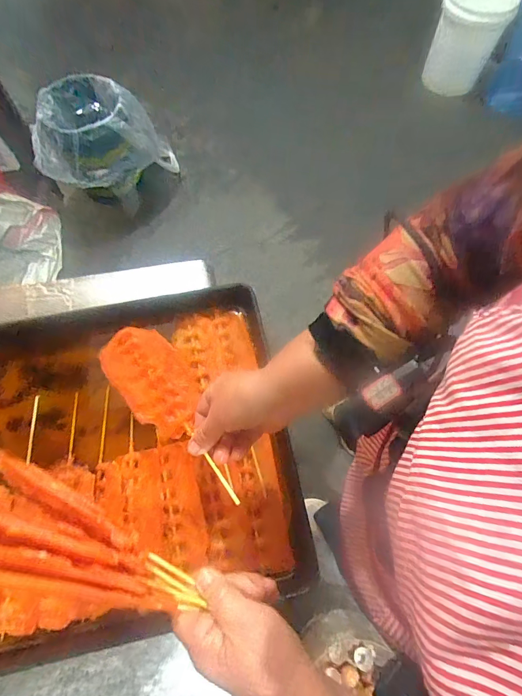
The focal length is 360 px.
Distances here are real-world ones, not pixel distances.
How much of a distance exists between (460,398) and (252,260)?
1456 millimetres

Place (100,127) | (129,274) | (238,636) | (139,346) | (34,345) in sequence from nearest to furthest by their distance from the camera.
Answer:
(238,636) → (139,346) → (34,345) → (129,274) → (100,127)

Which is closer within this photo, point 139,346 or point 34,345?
point 139,346

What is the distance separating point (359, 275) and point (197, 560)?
0.370m

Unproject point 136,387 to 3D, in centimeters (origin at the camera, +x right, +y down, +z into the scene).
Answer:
(-14.5, 4.6, 42.3)

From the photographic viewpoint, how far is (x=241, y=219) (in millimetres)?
1657

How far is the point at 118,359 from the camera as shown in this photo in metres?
0.445

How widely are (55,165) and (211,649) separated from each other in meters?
1.534

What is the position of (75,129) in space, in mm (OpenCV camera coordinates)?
(-635, -746, 1244)

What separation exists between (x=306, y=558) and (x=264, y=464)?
119 millimetres

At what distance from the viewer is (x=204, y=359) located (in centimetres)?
52.8

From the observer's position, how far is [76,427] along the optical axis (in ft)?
1.649

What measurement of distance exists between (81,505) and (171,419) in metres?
0.116

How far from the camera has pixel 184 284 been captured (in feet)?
1.994

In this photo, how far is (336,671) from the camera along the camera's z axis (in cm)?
81.9

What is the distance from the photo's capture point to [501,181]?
0.805 ft

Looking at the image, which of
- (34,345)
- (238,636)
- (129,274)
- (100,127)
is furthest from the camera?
(100,127)

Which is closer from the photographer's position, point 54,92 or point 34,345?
point 34,345

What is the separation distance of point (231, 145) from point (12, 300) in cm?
165.6

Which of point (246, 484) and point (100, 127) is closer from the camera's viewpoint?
point (246, 484)

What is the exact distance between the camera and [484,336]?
0.698ft

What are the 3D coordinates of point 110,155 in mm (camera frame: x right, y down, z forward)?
(-553, -706, 1336)

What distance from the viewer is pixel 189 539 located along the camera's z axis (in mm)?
440
